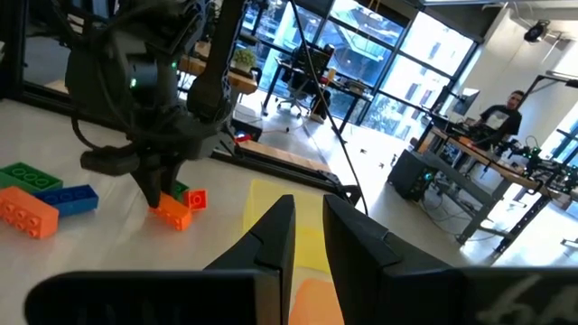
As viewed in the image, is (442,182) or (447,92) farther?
(447,92)

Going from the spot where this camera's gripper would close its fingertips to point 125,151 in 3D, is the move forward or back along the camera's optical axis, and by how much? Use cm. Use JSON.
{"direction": "forward", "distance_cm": 22.3}

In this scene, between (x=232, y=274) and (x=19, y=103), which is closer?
(x=232, y=274)

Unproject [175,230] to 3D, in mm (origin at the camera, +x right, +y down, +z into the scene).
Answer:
(-160, 102, 421)

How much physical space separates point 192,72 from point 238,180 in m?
1.040

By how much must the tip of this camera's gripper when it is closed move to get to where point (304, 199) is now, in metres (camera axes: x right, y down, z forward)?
(0.022, 0.056, 0.444)

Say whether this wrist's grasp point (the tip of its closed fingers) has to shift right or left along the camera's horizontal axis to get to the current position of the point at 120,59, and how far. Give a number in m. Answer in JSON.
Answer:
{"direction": "left", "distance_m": 0.168}

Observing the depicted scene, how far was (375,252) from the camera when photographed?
6.5 centimetres

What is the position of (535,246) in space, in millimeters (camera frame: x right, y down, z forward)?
(2966, 1036, 3470)

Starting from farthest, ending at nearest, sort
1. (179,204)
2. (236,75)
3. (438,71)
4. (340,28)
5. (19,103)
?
(438,71) → (340,28) → (236,75) → (19,103) → (179,204)

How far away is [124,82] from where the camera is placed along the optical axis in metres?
0.278

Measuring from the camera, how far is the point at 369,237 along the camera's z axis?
0.236 feet

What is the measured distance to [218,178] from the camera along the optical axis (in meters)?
0.598

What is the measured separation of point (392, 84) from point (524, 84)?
2037mm

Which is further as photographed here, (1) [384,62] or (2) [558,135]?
(1) [384,62]

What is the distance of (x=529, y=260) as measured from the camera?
3053mm

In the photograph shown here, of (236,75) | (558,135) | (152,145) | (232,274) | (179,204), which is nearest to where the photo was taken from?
(232,274)

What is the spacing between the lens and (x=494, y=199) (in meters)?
2.818

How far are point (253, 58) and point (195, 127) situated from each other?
5.078 ft

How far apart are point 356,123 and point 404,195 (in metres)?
1.877

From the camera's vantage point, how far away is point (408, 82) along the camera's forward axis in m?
4.846

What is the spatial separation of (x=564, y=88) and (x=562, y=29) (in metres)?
1.834

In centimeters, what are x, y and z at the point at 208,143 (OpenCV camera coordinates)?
(-10.3, -2.0, 38.1)

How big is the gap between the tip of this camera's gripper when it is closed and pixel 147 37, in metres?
0.298

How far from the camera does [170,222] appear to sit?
1.405 feet

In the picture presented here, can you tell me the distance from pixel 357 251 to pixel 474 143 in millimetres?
4045

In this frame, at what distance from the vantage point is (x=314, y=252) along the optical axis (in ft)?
1.459
